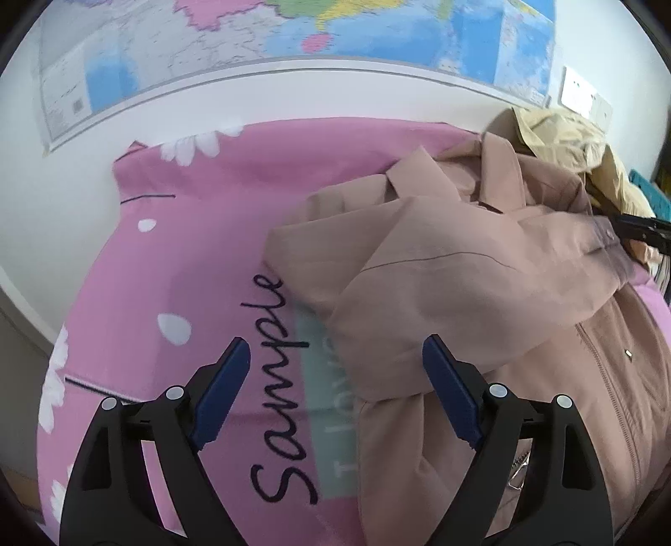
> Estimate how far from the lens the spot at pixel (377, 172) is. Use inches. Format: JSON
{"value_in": 13.3}
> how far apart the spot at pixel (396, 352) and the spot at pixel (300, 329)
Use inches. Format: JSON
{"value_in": 2.9}
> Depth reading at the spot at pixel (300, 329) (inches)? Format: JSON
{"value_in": 6.7}
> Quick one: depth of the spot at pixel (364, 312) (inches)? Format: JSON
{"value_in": 5.2}
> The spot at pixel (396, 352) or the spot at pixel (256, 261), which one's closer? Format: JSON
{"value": "spot at pixel (396, 352)"}
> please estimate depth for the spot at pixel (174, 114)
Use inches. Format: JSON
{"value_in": 10.0}
